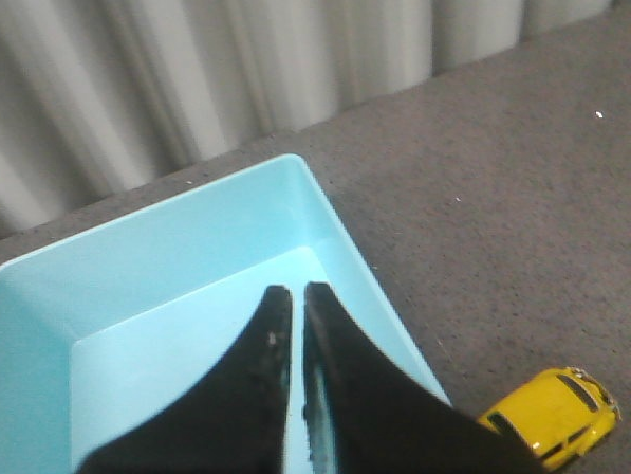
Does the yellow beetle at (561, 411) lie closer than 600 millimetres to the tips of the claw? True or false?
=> true
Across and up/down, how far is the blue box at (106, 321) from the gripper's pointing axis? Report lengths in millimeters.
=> In the gripper frame, pointing the fingers straight at the blue box at (106, 321) calls for a shift of 151 millimetres left and 176 millimetres down.
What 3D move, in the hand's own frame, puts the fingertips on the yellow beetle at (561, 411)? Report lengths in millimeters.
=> Move 156 millimetres right, 148 millimetres down and 141 millimetres forward.
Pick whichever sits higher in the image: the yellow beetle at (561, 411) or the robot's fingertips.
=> In the image, the robot's fingertips appear higher than the yellow beetle at (561, 411).
